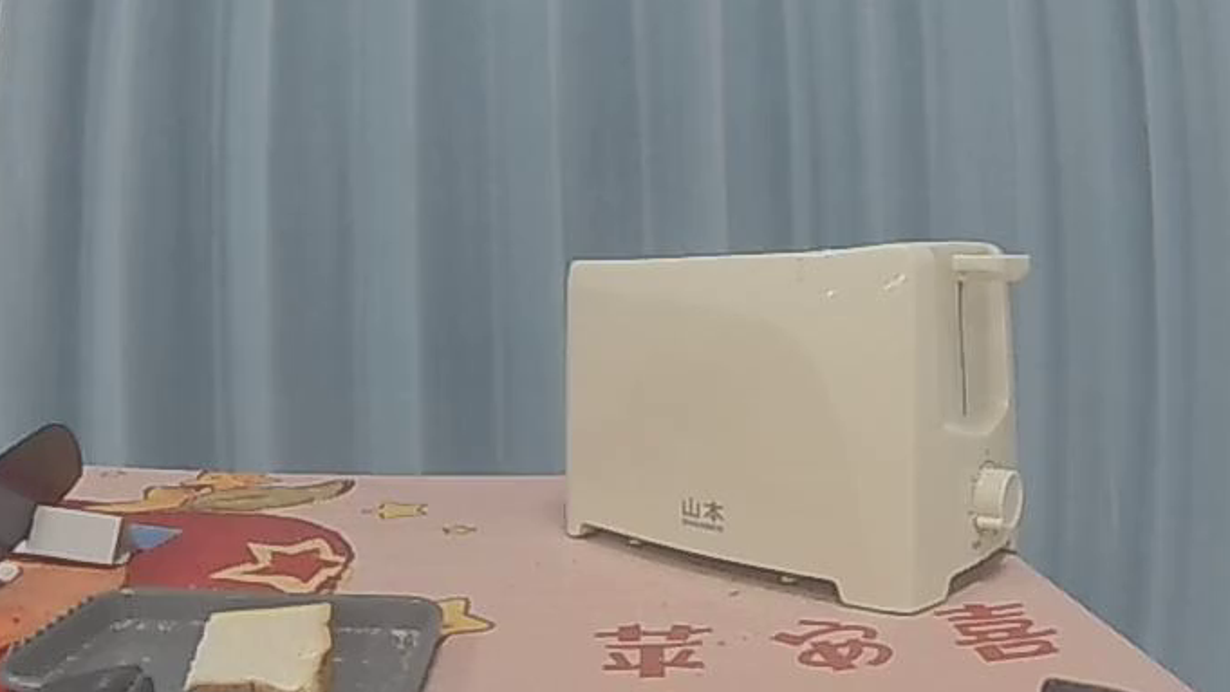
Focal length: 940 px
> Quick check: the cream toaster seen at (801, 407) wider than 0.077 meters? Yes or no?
yes
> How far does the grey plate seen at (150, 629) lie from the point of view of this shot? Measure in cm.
approx. 36.3 centimeters
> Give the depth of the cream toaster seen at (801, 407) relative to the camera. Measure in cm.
approx. 41.8 centimeters
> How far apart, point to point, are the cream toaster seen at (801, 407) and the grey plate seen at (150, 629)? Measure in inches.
approx. 11.9 inches
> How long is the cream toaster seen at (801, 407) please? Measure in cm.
approx. 23.5 centimeters
